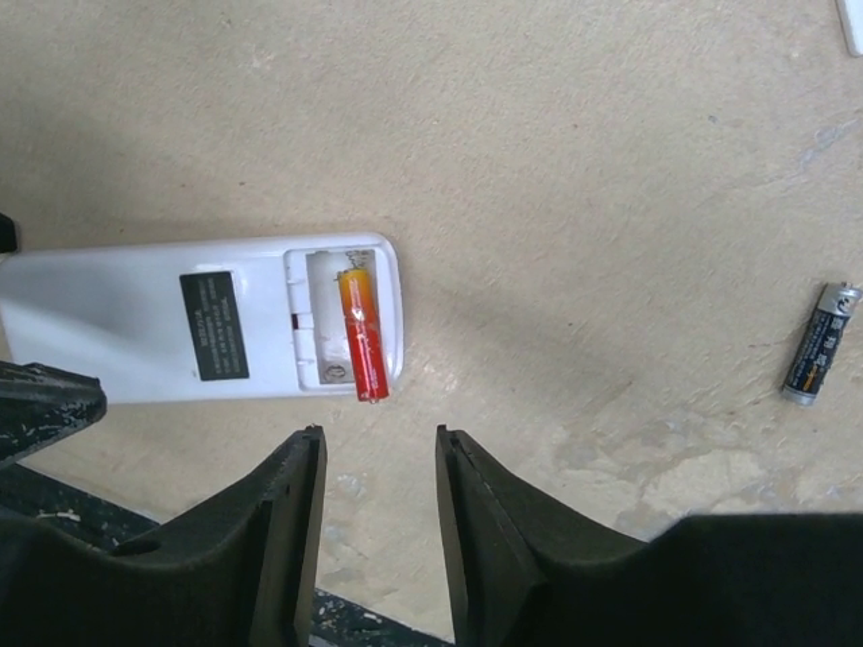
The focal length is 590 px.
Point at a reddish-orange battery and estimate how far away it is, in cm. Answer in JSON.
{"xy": [363, 329], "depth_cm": 18.7}
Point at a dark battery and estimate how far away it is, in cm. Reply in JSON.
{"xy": [840, 297], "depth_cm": 18.8}
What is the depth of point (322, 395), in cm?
21.6
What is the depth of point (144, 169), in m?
0.19
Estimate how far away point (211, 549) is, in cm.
6.9
